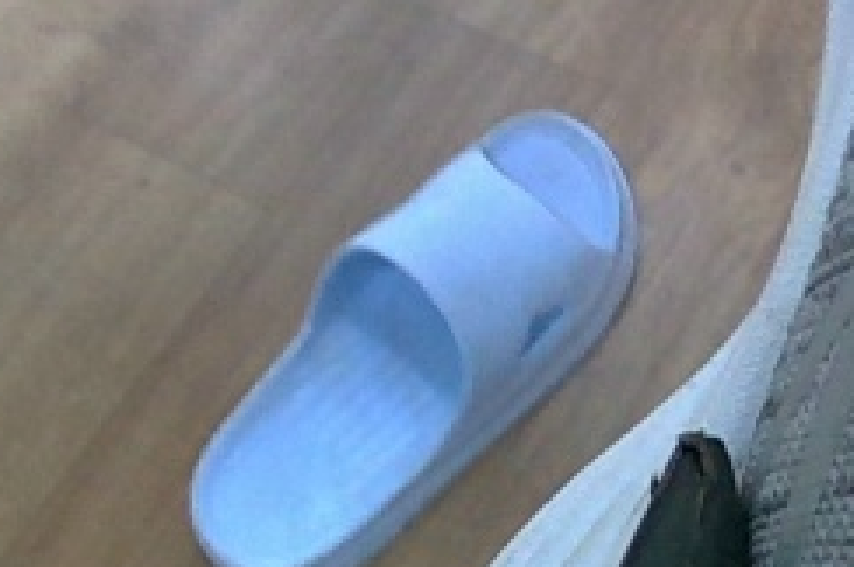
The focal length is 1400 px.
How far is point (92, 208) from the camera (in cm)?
65.0
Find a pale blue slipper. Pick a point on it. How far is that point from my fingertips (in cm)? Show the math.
Where the fingertips would meet: at (740, 478), depth ≈ 10.2 cm
Pale blue slipper: at (418, 348), depth ≈ 58.5 cm
Forward = object depth − fingertip depth = 58.5 − 10.2 = 48.3 cm
Right of the fingertips ≈ -9.2 cm
Down from the fingertips ≈ 4.7 cm
Distance = √(forward² + right² + down²) = √(48.3² + (-9.2)² + 4.7²) = 49.4 cm
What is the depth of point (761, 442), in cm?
9.1
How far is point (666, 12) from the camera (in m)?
0.693
